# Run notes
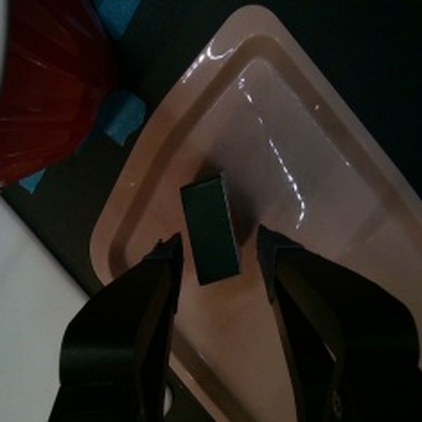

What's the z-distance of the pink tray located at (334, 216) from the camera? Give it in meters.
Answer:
Approximately 0.159m
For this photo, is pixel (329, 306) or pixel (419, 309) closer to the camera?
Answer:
Pixel (329, 306)
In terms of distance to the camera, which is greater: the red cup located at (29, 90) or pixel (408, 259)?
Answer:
Pixel (408, 259)
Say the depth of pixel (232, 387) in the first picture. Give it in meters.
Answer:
Approximately 0.178m
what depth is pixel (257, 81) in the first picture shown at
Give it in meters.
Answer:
Approximately 0.154m
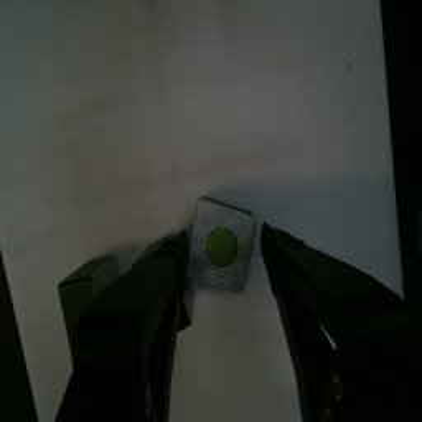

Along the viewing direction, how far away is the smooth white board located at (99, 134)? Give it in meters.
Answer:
Approximately 0.173m
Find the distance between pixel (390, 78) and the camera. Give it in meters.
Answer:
Approximately 0.167m
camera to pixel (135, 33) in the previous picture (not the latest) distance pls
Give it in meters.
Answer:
Approximately 0.158m
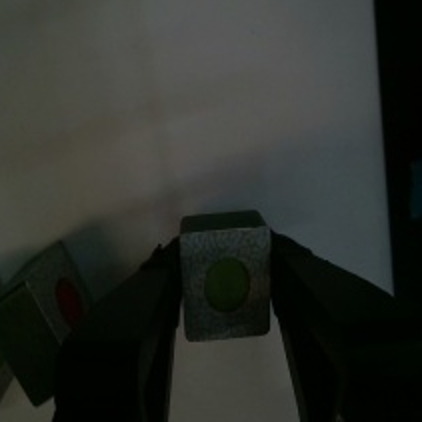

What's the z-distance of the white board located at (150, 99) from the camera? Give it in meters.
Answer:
Approximately 0.142m
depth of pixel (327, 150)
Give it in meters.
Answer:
Approximately 0.155m
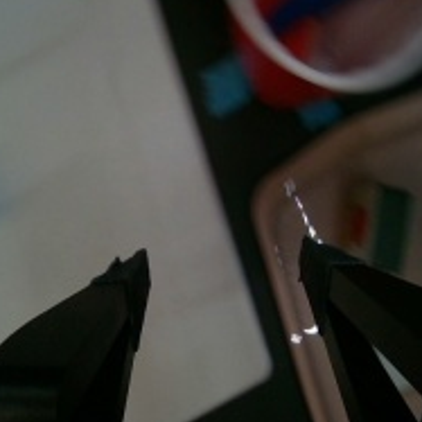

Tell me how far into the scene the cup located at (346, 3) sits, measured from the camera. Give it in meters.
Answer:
Approximately 0.188m
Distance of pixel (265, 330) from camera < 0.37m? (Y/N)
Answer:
Y
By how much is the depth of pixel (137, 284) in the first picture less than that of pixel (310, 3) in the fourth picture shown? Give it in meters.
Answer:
0.103m
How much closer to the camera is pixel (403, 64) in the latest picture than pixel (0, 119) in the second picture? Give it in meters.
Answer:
0.030m
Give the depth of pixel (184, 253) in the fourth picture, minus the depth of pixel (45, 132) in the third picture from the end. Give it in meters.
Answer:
0.063m
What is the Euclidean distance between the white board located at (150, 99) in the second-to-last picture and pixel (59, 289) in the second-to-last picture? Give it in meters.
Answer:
Approximately 0.075m
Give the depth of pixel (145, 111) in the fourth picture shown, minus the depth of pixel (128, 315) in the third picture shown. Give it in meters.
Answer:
0.155m
